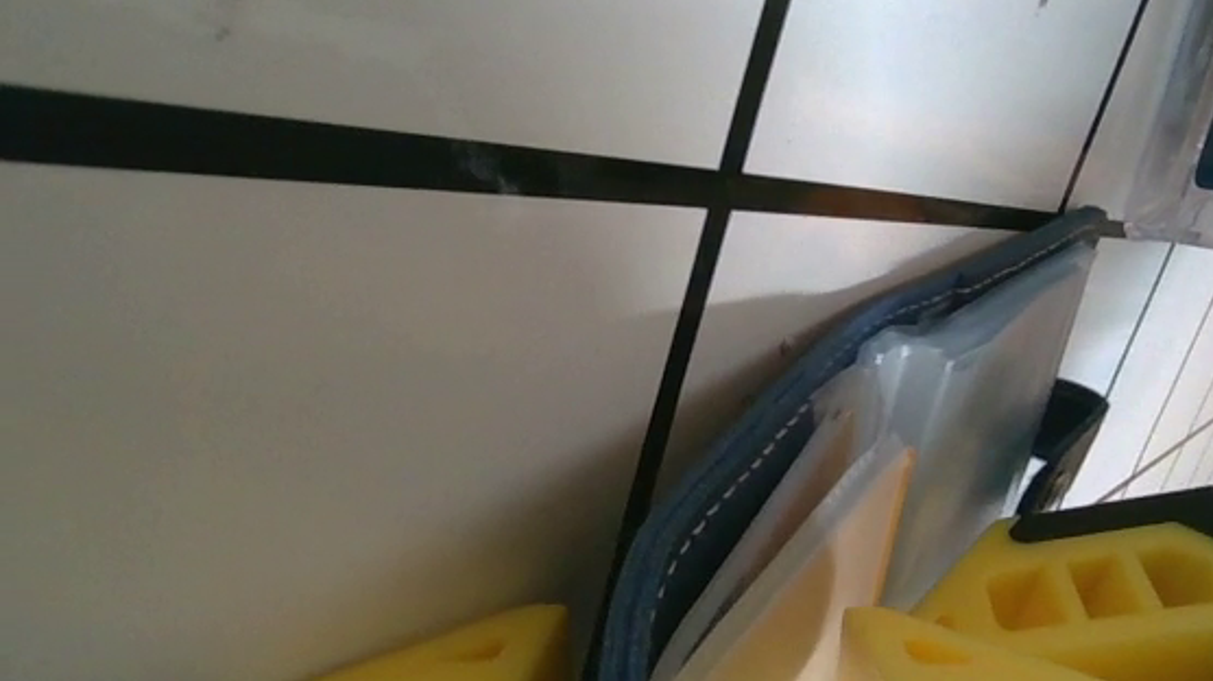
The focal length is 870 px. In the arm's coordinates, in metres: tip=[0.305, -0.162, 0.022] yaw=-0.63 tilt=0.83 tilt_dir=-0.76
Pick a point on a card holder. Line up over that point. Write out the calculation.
Card holder: pixel (679, 527)
Where the gripper would land: (706, 647)
Offset right in the picture ~ 0.000 m
Offset up in the picture ~ 0.015 m
Picture right, in the arm's axes = (cos(yaw), sin(yaw)) = (cos(-0.63), sin(-0.63)) = (0.808, -0.589)
Picture up, in the arm's axes = (-sin(yaw), cos(yaw)) = (0.589, 0.808)
Move = offset right * picture right + offset up * picture up = 0.000 * (0.808, -0.589) + 0.015 * (0.589, 0.808) = (0.009, 0.012) m
New position = tip + move = (0.305, -0.162) + (0.009, 0.012) = (0.314, -0.150) m
Distance to move = sqrt(0.009**2 + 0.012**2) = 0.015 m
Lined up before moving (within 0.02 m)? 0.015 < 0.02, so yes
